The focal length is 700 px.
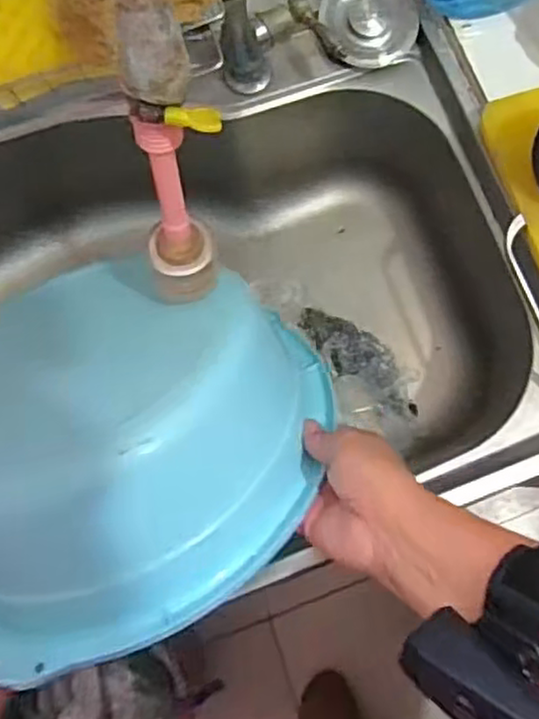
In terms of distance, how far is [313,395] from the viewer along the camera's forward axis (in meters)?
0.545

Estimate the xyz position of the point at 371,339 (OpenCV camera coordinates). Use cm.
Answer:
(9.9, -2.3, 66.8)

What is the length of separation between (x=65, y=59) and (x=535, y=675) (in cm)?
41.3

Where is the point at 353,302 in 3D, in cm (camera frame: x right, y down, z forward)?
(8.7, -6.1, 70.9)

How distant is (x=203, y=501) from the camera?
0.461 meters

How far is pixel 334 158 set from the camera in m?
0.713

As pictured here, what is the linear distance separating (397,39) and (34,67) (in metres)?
0.305

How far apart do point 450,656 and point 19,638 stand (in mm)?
260

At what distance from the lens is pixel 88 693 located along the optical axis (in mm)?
971

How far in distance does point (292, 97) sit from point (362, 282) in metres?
0.213

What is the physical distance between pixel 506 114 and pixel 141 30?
333 millimetres

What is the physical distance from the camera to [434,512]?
423mm

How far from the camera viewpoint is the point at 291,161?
0.730 metres

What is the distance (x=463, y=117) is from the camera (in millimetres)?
547

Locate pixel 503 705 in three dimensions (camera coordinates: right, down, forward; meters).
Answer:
(0.102, 0.144, 0.323)

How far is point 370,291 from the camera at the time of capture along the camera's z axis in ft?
2.334

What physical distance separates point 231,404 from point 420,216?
1.038 feet

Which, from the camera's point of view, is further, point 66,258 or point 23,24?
point 66,258

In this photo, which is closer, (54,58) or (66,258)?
(54,58)

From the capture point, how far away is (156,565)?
1.489 feet
